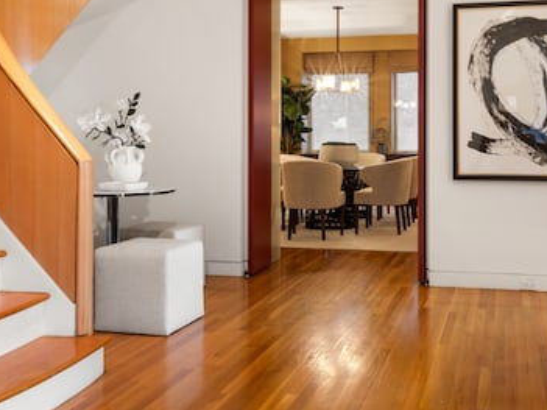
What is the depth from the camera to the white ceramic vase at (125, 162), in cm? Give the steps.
Opposite edges: (105, 160), (144, 160)
Actual size across the view ~ 25.7 cm
Size in the image = 144 - 105 = 39 px
Focal length ~ 700 px
Distance = focal length * actual size / size in the image = 700 * 25.7 / 39 = 461.3 cm
